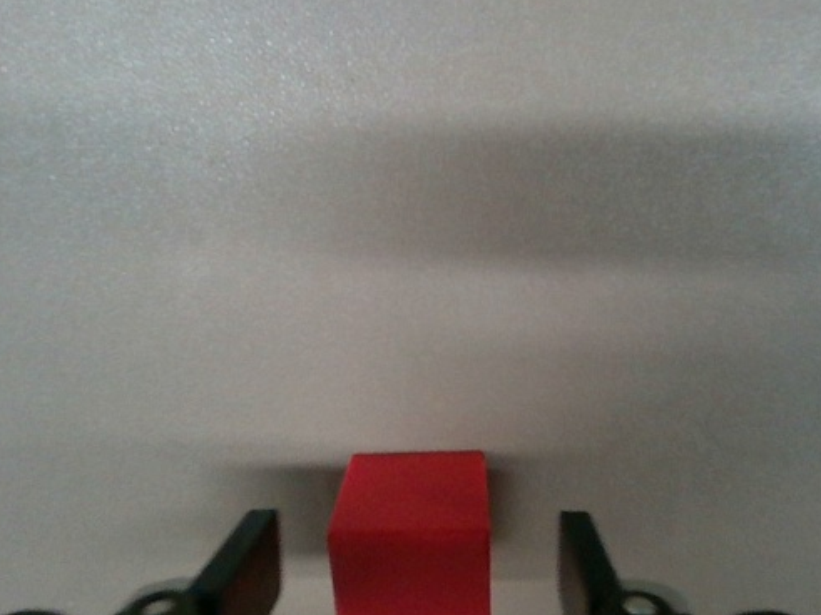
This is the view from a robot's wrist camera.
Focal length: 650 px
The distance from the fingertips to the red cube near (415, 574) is 0.03 metres.
